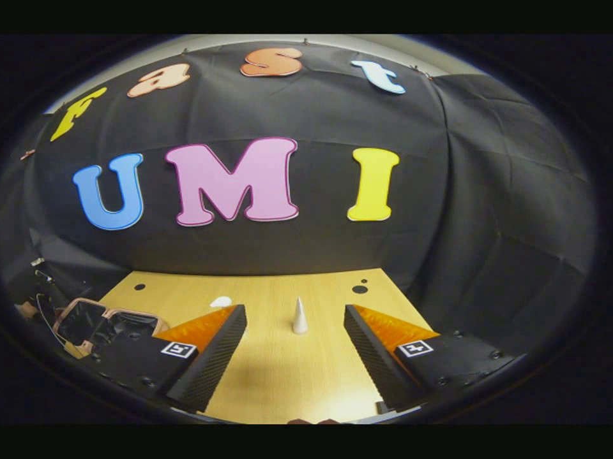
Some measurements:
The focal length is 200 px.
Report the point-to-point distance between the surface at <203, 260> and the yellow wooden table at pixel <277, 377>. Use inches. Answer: About 19.5 inches.
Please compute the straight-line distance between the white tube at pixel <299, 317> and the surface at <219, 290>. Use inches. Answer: About 13.0 inches.
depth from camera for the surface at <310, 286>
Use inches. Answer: About 24.9 inches.
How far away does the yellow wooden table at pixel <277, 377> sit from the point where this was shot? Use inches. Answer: About 11.2 inches.
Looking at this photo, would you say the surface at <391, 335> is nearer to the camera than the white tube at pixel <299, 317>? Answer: Yes.
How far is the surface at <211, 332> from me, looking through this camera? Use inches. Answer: About 3.5 inches.
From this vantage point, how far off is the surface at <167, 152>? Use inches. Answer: About 15.6 inches.
